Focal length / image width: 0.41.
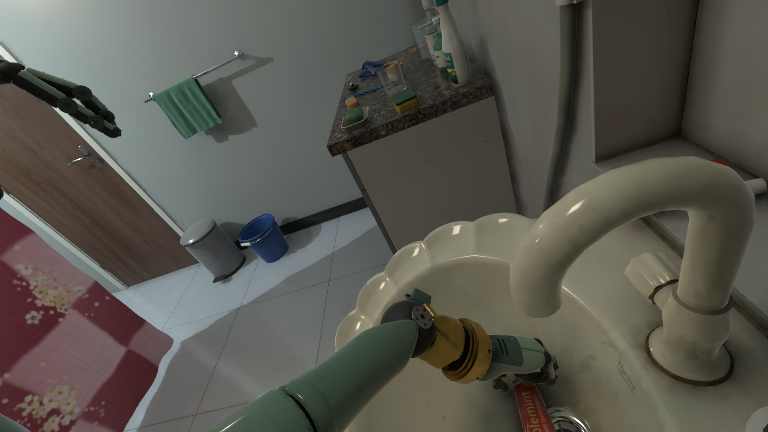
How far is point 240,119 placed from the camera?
1.958 meters

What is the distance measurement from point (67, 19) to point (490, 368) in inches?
94.56

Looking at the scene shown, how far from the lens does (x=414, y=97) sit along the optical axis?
0.952 meters

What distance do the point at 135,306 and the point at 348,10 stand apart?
2.542 metres

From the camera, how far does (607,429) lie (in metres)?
0.365

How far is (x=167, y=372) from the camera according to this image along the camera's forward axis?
1813 millimetres

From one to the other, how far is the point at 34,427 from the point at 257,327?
87.0 centimetres

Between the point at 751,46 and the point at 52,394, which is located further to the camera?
the point at 52,394

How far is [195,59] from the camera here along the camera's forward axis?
1.764m

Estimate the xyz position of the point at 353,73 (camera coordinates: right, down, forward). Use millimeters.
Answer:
(-152, -711, 1664)

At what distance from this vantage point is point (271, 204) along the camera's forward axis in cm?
231.5

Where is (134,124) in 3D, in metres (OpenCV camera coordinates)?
(-1.470, -0.539, 1.965)

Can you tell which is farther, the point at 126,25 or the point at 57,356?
the point at 126,25

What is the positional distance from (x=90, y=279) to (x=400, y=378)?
6.213 feet

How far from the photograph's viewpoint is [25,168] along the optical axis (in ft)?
6.963

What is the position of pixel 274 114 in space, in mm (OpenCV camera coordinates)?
(-639, -592, 1944)

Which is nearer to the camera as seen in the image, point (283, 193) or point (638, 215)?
point (638, 215)

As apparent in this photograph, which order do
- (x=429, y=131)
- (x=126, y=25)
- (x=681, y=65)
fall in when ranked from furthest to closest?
(x=126, y=25) → (x=429, y=131) → (x=681, y=65)

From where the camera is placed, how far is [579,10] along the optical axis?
0.395 meters

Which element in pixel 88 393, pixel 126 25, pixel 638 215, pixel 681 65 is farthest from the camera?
pixel 126 25

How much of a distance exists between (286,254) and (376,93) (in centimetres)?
140.6

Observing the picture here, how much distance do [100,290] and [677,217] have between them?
219.3 cm

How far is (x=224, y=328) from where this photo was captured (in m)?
1.915
